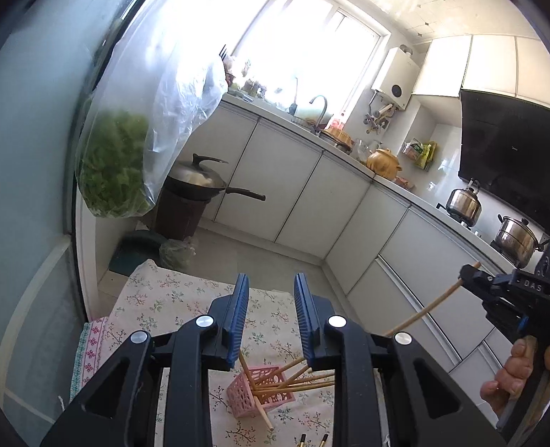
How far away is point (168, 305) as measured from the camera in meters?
0.429

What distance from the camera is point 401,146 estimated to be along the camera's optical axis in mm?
1482

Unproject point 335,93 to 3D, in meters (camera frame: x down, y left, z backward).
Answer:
(-1.130, -0.528, -1.607)

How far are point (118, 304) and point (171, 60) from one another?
18.37 inches

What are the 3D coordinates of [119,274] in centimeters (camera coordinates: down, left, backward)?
(20.1, 61.8, -69.7)

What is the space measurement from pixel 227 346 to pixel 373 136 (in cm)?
205.2

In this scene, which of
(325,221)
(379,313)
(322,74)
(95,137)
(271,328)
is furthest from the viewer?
(322,74)

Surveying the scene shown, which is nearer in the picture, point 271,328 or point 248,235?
point 271,328

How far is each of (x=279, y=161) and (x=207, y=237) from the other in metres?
0.605

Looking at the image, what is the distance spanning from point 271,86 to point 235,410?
1.859 meters

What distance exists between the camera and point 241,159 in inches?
44.33

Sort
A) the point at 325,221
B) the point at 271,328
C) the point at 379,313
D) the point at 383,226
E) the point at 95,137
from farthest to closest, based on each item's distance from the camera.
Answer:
the point at 325,221
the point at 383,226
the point at 379,313
the point at 271,328
the point at 95,137

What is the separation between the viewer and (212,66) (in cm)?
21.2

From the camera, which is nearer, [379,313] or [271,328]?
[271,328]

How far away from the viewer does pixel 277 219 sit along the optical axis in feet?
4.371

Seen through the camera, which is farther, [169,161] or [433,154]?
[433,154]

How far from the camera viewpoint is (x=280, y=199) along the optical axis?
1.274m

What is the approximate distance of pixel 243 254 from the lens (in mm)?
1290

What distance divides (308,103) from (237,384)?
5.004 feet

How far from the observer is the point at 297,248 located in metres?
1.461

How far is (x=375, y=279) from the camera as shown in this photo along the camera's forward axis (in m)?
1.043

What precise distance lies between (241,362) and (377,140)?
198.9 cm

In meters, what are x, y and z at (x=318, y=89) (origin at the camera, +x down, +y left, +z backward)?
(-1.134, -0.365, -1.579)
